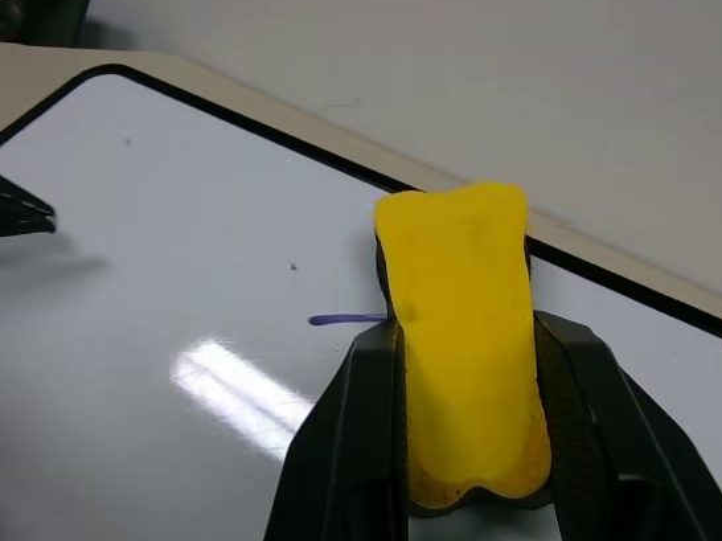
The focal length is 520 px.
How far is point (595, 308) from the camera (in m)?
0.125
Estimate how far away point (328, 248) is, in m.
0.141
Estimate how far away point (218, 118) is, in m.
0.166
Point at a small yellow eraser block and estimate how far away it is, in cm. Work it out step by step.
Position in the image: (454, 249)
Edges: (448, 192), (484, 486)
Apparent size = √((484 - 448)² + (486 - 192)²) = 296 px
Actual size ≈ 6.0 cm
Depth = focal length × actual size / apparent size = 520 × 6.0 / 296 = 10.5 cm
